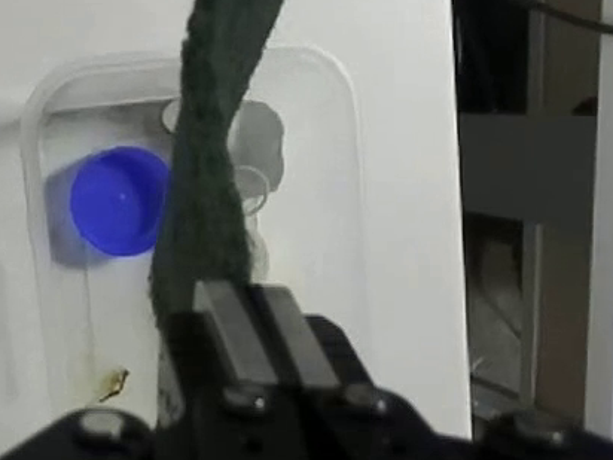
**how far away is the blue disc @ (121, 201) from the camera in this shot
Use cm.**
It's roughly 37.4cm from the lens.

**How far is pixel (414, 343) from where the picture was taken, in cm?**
Pixel (414, 343) sits about 44.5cm away.

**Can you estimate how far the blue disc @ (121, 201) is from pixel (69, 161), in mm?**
Somewhere around 24mm.

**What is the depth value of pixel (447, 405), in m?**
Maybe 0.454m.

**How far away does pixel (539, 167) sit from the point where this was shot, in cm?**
Roughly 79.9cm from the viewpoint.

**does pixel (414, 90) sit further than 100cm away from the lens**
nope

